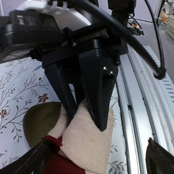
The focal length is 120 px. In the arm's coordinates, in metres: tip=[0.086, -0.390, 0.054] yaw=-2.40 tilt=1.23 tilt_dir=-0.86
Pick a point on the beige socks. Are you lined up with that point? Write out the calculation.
Beige socks: at (85, 143)
Where the gripper would land if lowered vertically: (96, 149)
Gap right in the picture ≈ -0.010 m
Gap up in the picture ≈ 0.005 m
Picture right, in the arm's axes = (cos(yaw), sin(yaw)) = (cos(-2.40), sin(-2.40)) = (-0.737, -0.675)
Picture up, in the arm's axes = (-sin(yaw), cos(yaw)) = (0.675, -0.737)
Move = gap right × picture right + gap up × picture up = -0.010 × (-0.737, -0.675) + 0.005 × (0.675, -0.737) = (0.011, 0.003) m
Goal = tip + move = (0.086, -0.390) + (0.011, 0.003) = (0.097, -0.387) m
Distance to move = √(0.011² + 0.003²) = 0.011 m
Lined up (within 0.02 m)? 0.011 < 0.02, so yes
